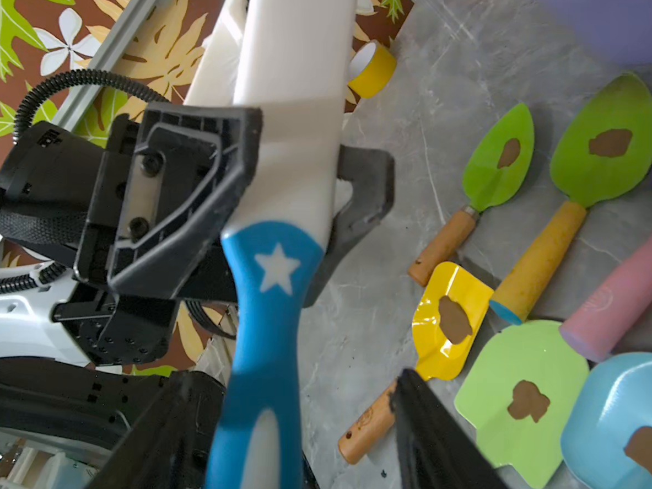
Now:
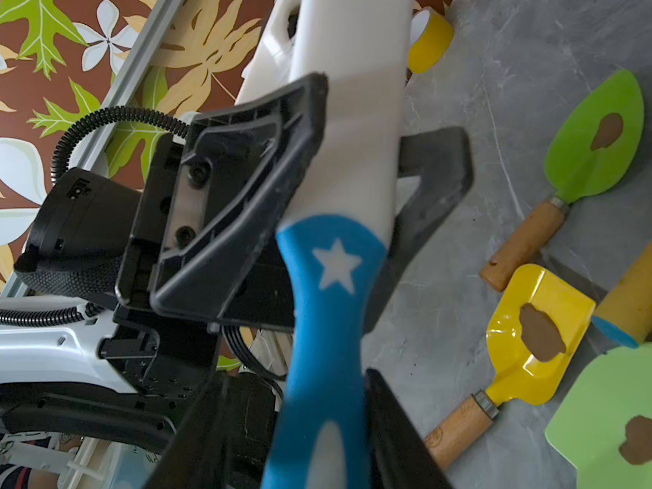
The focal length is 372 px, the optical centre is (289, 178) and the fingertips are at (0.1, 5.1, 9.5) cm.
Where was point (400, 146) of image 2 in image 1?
[338, 162]
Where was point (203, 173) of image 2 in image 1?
[155, 164]
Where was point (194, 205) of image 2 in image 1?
[149, 193]
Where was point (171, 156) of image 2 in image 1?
[127, 136]
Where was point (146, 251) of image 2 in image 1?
[103, 232]
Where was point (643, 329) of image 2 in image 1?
[525, 309]
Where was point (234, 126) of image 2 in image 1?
[183, 129]
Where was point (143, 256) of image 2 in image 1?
[101, 237]
